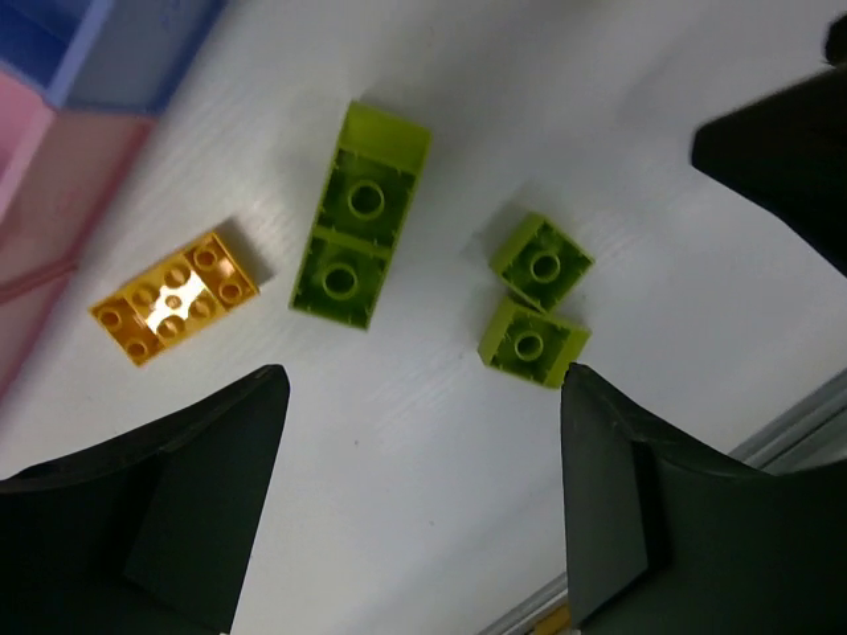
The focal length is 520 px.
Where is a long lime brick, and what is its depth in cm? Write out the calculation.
Location: (355, 218)
Endpoints: (324, 318), (393, 115)
Size in the image = √((393 - 324)² + (318 - 115)²) = 214 px
Real size ≈ 7.9 cm
Distance = focal length · real size / size in the image = 520 · 7.9 / 214 = 19.2 cm
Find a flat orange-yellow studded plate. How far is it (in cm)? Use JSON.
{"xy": [176, 298], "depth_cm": 21.2}
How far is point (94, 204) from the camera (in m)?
0.21
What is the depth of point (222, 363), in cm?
24.4
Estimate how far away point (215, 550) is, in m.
0.10
